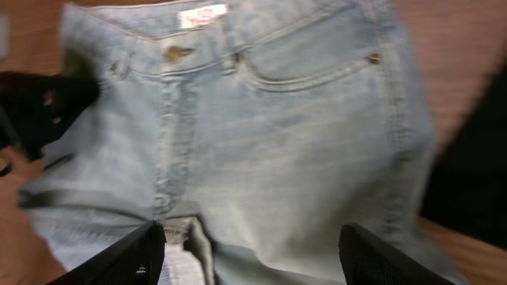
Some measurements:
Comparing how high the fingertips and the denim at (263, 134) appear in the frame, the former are lower.
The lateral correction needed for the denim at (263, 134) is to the right.
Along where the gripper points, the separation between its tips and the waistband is 9 inches.
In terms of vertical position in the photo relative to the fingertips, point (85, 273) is further down.
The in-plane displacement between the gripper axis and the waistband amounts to 5 inches to the left and 2 inches up.
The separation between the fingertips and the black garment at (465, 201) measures 7 inches.
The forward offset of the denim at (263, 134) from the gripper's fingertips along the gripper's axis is 6 inches.
